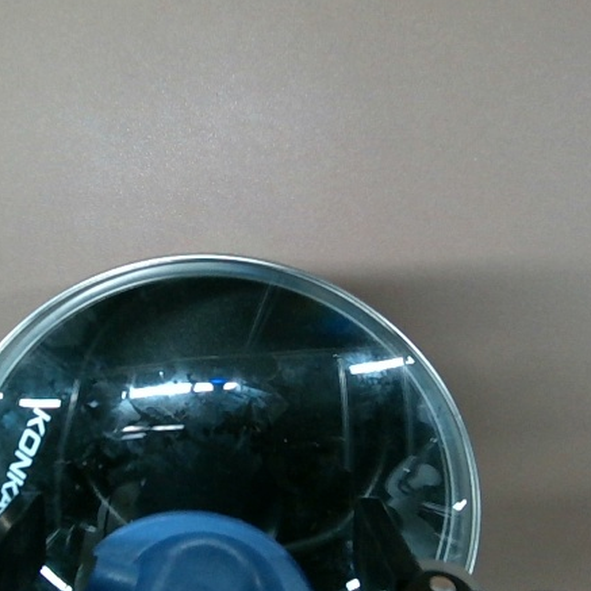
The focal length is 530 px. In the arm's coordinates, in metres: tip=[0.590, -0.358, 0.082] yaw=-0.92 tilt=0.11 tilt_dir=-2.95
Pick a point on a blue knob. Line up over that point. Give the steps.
Blue knob: pixel (204, 579)
Going straight down, the gripper lands at: (201, 505)
Error right in the image ≈ 0.006 m
Error up in the image ≈ 0.006 m, ignoring height (the point only appears below the landing spot because of the viewpoint)
Image right, in the arm's axes = (cos(yaw), sin(yaw)) = (cos(-0.92), sin(-0.92)) = (0.606, -0.796)
Image up, in the arm's axes = (-sin(yaw), cos(yaw)) = (0.796, 0.606)
Move = error right × image right + error up × image up = 0.006 × (0.606, -0.796) + 0.006 × (0.796, 0.606) = (0.008, -0.001) m
Goal = tip + move = (0.590, -0.358) + (0.008, -0.001) = (0.598, -0.359) m
Length of the move = √(0.008² + (-0.001)²) = 0.008 m
Lined up already (within 0.02 m)? 0.008 < 0.02, so yes
